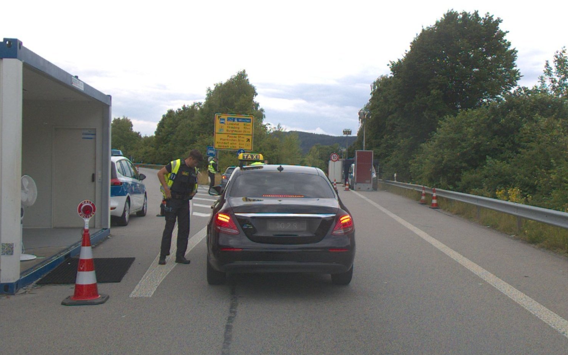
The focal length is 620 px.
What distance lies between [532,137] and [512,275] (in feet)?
53.7

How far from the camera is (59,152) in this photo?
12985 mm

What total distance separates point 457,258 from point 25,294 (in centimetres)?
670

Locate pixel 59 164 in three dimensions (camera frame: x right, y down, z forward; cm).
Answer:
(-467, -26, 1300)

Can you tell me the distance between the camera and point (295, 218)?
697 centimetres

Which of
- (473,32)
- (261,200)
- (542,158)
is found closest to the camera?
(261,200)

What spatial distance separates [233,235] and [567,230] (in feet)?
26.6

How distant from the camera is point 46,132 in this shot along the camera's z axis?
12838 millimetres

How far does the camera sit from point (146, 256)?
10.1 m

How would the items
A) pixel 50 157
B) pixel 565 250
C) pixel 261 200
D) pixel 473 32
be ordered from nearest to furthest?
pixel 261 200 < pixel 565 250 < pixel 50 157 < pixel 473 32

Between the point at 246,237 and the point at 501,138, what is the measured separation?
2008 cm

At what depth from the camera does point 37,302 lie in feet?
22.4

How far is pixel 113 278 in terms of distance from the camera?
8.01 metres

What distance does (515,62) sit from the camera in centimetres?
4147

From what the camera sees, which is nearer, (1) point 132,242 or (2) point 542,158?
(1) point 132,242

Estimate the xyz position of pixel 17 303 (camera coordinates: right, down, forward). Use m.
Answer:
(-2.88, 1.30, 6.81)

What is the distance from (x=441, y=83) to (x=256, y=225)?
36421 mm

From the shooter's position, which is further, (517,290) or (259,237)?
(517,290)

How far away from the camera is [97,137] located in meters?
13.0

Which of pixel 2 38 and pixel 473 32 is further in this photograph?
pixel 473 32

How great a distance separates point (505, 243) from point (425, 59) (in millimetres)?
31020

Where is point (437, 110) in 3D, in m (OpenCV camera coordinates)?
(10.47, -4.36, 41.36)

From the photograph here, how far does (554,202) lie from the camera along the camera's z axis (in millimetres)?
14547
